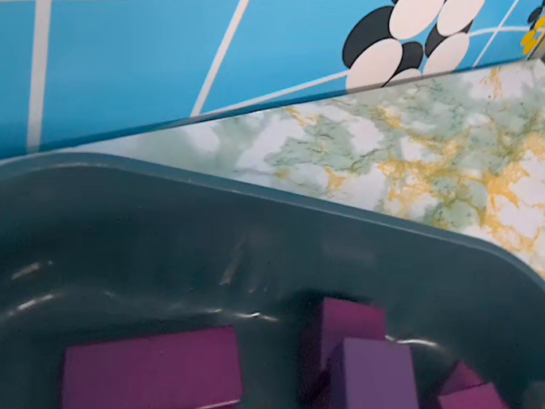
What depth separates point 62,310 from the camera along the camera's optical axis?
23.1 cm

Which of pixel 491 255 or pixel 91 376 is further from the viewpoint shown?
pixel 491 255

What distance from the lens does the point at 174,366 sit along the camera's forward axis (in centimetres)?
21.8

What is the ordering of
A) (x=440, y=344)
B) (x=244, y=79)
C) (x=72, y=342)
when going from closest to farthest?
(x=72, y=342) → (x=440, y=344) → (x=244, y=79)

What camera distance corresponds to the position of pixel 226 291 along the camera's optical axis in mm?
247

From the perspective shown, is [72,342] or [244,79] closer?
[72,342]

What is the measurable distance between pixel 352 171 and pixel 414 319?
0.102 m

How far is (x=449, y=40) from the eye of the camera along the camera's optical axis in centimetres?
44.2

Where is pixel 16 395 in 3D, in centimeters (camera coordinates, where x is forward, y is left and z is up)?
(21.5, 8.1, -5.7)

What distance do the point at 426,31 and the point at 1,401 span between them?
347 mm

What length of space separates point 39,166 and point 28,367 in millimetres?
71

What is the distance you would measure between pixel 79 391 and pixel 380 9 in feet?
0.899

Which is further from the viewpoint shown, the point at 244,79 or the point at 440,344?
the point at 244,79

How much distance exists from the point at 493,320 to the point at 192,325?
0.444 ft

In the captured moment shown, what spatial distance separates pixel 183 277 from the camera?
240mm

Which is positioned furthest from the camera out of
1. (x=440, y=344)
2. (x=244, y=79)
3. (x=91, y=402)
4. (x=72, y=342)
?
(x=244, y=79)

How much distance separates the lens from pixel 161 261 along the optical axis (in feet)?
0.765

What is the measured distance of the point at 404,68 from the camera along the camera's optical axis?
1.424 ft

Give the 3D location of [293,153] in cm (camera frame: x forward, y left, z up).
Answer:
(32.8, -1.5, 3.1)

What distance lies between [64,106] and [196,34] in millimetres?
71

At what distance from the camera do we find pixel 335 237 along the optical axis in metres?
0.225

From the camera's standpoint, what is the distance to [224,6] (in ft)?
0.934

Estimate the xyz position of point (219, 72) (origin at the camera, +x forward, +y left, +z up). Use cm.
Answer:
(32.3, 2.9, 7.5)
